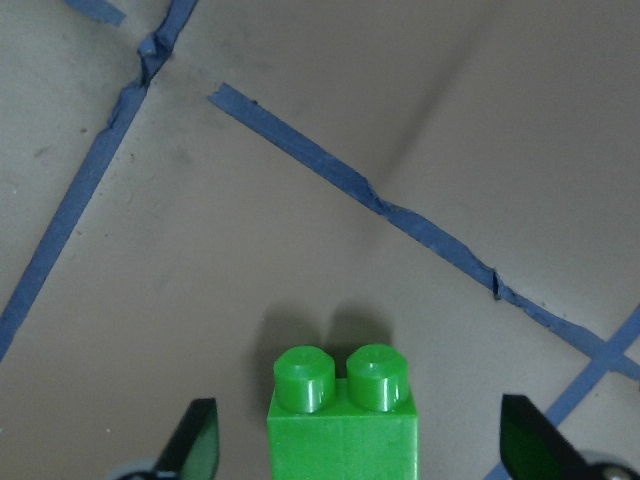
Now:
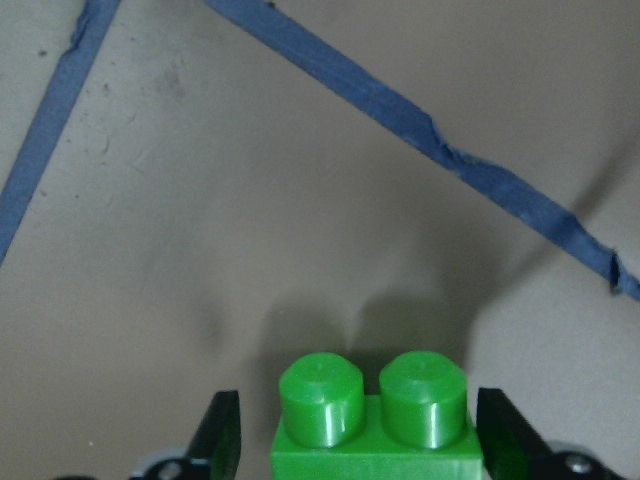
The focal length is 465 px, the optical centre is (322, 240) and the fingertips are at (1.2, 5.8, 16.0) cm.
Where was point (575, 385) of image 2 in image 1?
[474, 366]
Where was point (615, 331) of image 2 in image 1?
[499, 326]
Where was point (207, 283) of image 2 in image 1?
[207, 298]
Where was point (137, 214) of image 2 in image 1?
[153, 248]
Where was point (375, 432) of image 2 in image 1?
[343, 402]
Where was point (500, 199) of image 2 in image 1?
[416, 235]
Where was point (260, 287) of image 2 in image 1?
[250, 300]
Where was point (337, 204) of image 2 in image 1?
[304, 239]
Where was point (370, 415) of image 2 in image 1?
[339, 390]
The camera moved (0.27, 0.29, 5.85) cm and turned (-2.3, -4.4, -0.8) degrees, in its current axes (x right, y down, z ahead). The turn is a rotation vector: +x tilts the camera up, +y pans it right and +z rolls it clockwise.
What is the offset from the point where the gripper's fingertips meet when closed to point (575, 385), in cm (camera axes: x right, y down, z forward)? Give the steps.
Same point in image 1: (474, 366)
Lens distortion: small
Corrected for the turn = (474, 366) rotated by (2.3, 4.4, 0.8) degrees = (511, 352)
Parallax in x = 511 - 575 = -64 px
Pixels from centre = 511 - 322 = 189 px
Depth = (focal length * move right - pixels from centre * move ahead) / parallax = (465 * 0.27 - 189 * 5.85) / (-64) = (125.55 - 1105.65) / (-64) = -980.1 / (-64) = 15.3 cm
Right of the camera = (x - centre x) * depth / focal length = (575 - 322) * 15.3 / 465 = 8.3 cm
Down from the camera = (y - centre y) * depth / focal length = (385 - 240) * 15.3 / 465 = 4.8 cm
From the fingertips = (right, down, depth) - fingertips = (8.3, 4.8, 15.3) - (1.2, 5.8, 16.0) = (7.1, -1.0, -0.7) cm
Between the fingers? no
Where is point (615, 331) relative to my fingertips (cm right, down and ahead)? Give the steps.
Same point in image 1: (499, 326)
Lens distortion: small
Corrected for the turn = (499, 326) rotated by (2.3, 4.4, 0.8) degrees = (539, 312)
Parallax in x = 539 - 615 = -76 px
Pixels from centre = 539 - 322 = 217 px
Depth = (focal length * move right - pixels from centre * move ahead) / parallax = (465 * 0.27 - 217 * 5.85) / (-76) = (125.55 - 1269.45) / (-76) = -1143.9 / (-76) = 15.1 cm
Right of the camera = (x - centre x) * depth / focal length = (615 - 322) * 15.1 / 465 = 9.5 cm
Down from the camera = (y - centre y) * depth / focal length = (331 - 240) * 15.1 / 465 = 3.0 cm
From the fingertips = (right, down, depth) - fingertips = (9.5, 3.0, 15.1) - (1.2, 5.8, 16.0) = (8.3, -2.8, -0.9) cm
Between the fingers? no
